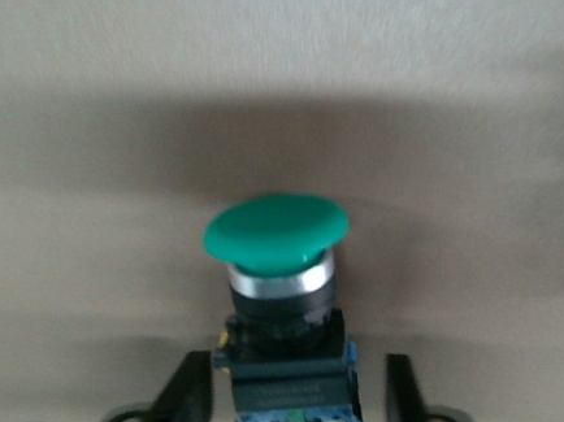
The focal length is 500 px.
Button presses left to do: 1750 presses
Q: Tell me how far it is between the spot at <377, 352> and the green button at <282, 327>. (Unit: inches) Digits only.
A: 1.8
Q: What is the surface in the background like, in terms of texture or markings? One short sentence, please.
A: It is a plain greyish-beige surface with fine, faint streaks and soft shadows across it.
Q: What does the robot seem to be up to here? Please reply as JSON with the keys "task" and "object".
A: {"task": "approaching or lining up with an object between the gripper's fingers", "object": "green mushroom-head push button"}
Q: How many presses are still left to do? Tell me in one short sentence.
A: There are 1750 presses left to do.
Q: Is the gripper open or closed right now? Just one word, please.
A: Open
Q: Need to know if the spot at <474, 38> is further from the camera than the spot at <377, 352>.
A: no
